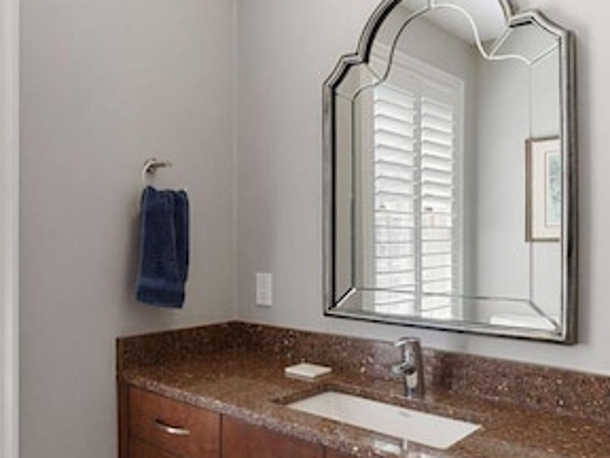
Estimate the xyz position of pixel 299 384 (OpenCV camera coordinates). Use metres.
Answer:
(-0.03, 0.46, 1.80)

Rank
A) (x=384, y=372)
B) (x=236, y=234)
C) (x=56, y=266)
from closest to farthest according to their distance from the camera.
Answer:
(x=56, y=266), (x=384, y=372), (x=236, y=234)

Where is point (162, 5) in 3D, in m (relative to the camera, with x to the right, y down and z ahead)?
(-0.49, -0.75, 1.99)

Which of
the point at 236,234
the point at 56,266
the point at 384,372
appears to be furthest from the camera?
the point at 236,234

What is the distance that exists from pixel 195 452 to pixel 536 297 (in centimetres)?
98

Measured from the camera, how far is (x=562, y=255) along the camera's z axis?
1.65m

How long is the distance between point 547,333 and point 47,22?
1.58m

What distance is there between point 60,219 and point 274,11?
1.10 meters

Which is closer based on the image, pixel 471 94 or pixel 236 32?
pixel 471 94

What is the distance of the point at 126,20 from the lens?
6.11ft

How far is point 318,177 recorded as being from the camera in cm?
209

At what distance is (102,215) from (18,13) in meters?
0.62

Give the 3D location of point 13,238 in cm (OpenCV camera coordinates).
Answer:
(-78, 2, 149)

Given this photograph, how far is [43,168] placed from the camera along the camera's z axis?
63.0 inches

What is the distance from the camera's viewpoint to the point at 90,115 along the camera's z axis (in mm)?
1736

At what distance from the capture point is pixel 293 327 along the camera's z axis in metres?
2.14

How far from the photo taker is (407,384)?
1766 millimetres

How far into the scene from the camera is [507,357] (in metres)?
1.76

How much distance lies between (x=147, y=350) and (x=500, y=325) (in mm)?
1047

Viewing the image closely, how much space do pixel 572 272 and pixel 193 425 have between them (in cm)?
104

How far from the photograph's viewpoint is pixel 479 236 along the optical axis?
71.0 inches

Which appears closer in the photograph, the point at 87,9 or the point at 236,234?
the point at 87,9
